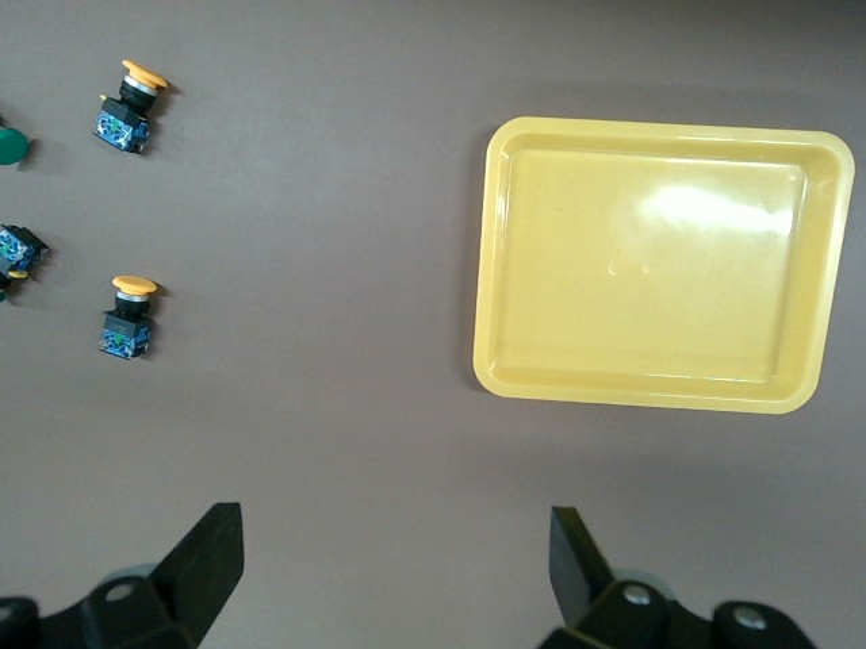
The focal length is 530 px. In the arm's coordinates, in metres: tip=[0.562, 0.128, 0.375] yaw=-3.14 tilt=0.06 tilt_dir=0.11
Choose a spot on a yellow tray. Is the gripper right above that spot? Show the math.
Yellow tray: pixel (659, 257)
Spot straight below the gripper: (443, 339)
Offset right in the image: about 0.214 m
Offset up in the image: about 0.083 m
Image right, in the arm's axes = (cos(yaw), sin(yaw)) = (cos(-3.14), sin(-3.14)) = (-1.000, -0.002)
Image up, in the arm's axes = (-sin(yaw), cos(yaw)) = (0.002, -1.000)
Move = offset right * image right + offset up * image up = 0.214 * (-1.000, -0.002) + 0.083 * (0.002, -1.000) = (-0.214, -0.083) m
New position = tip + move = (0.562, 0.128) + (-0.214, -0.083) = (0.348, 0.045) m
Distance to move = sqrt((-0.214)^2 + (-0.083)^2) = 0.230 m
Lined up (within 0.02 m)? 0.230 >= 0.02, so no
